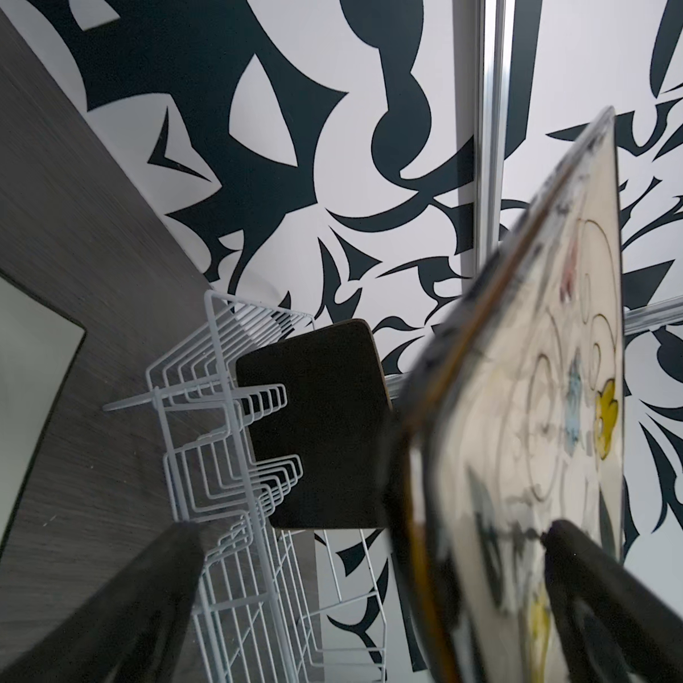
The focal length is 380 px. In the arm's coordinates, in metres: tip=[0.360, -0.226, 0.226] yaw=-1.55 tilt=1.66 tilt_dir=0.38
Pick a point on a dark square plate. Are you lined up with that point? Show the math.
Dark square plate: pixel (315, 426)
Going straight down, the gripper lands at: (363, 547)
Offset right in the picture ≈ 0.070 m (measured parallel to the ground, though from here the point appears left of the landing spot)
Offset up in the picture ≈ 0.334 m
Picture right, in the arm's axes = (cos(yaw), sin(yaw)) = (cos(-1.55), sin(-1.55)) = (0.021, -1.000)
Picture up, in the arm's axes = (-sin(yaw), cos(yaw)) = (1.000, 0.021)
Move = offset right × picture right + offset up × picture up = 0.070 × (0.021, -1.000) + 0.334 × (1.000, 0.021) = (0.335, -0.063) m
Goal = tip + move = (0.360, -0.226) + (0.335, -0.063) = (0.695, -0.289) m
Distance to move = √(0.335² + (-0.063)²) = 0.341 m
Lined up (within 0.02 m)? 0.341 ≥ 0.02, so no
